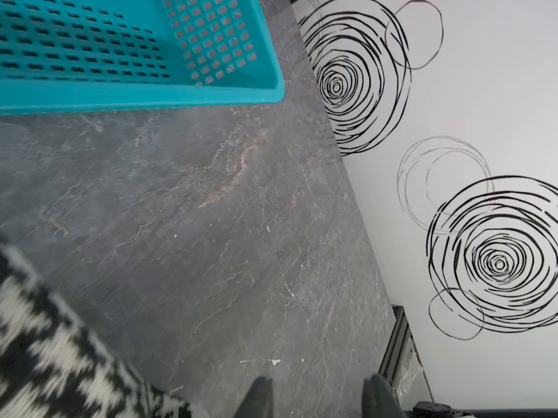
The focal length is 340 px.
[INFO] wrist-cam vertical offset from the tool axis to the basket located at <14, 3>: 0.096 meters up.
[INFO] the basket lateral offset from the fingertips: 0.215 meters left.
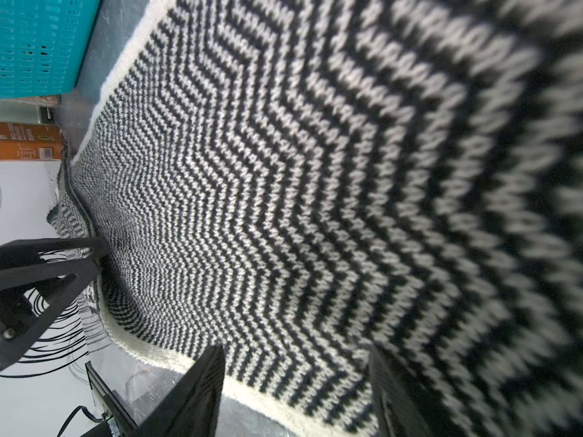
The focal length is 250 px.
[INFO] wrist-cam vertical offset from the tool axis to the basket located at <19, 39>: 0.123 meters up.
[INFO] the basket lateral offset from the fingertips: 0.248 meters left.
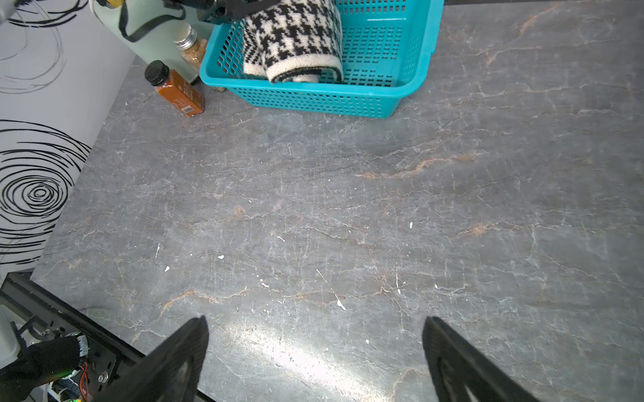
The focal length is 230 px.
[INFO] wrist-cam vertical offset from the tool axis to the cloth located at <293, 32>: 0.143 meters up.
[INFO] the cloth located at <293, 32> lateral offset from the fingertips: 0.034 meters left.
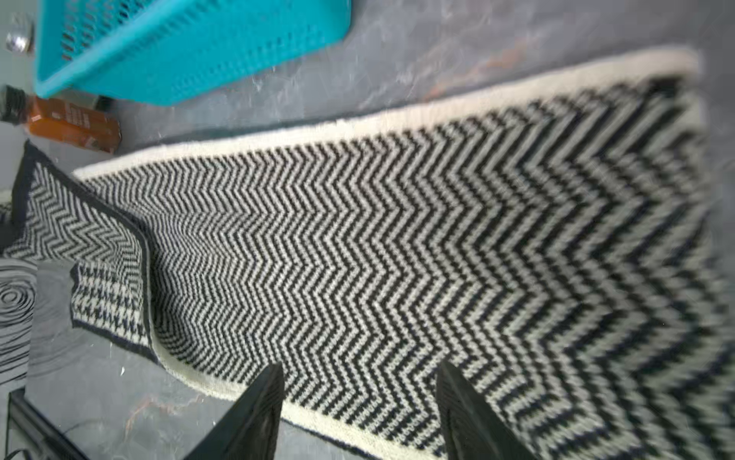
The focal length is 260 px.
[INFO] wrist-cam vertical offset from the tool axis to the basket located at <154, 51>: 0.115 meters up.
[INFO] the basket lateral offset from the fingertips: 0.172 meters left.
